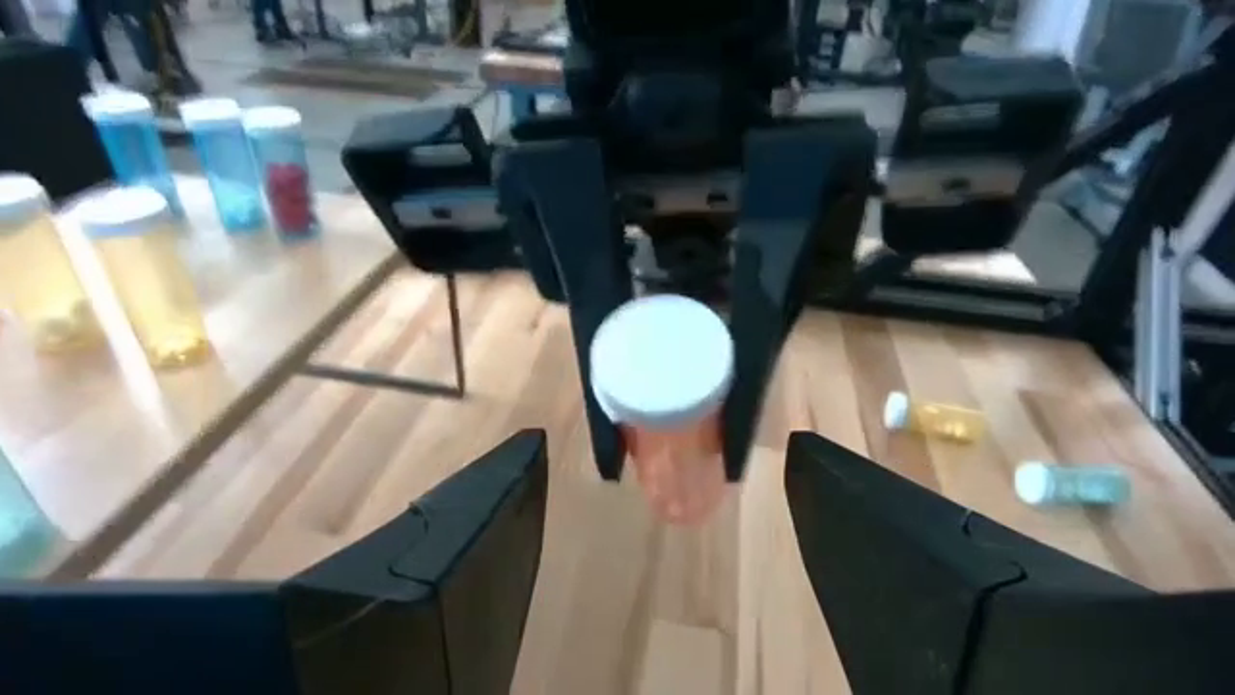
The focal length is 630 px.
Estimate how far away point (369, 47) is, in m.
5.042
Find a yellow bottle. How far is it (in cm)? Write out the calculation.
Location: (126, 221)
Edge pixels: (111, 189), (196, 360)
Size in pixels = √((196 - 111)² + (360 - 189)²) = 191 px
Real size ≈ 6.7 cm
Distance = focal length × real size / size in pixels = 630 × 6.7 / 191 = 22.1 cm
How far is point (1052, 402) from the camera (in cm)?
49.0
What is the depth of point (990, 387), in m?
0.503
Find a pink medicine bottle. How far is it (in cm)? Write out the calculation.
Location: (662, 344)
Edge pixels: (603, 408), (720, 408)
Size in pixels = 720 - 603 = 117 px
Real size ≈ 2.2 cm
Distance = focal length × real size / size in pixels = 630 × 2.2 / 117 = 11.8 cm
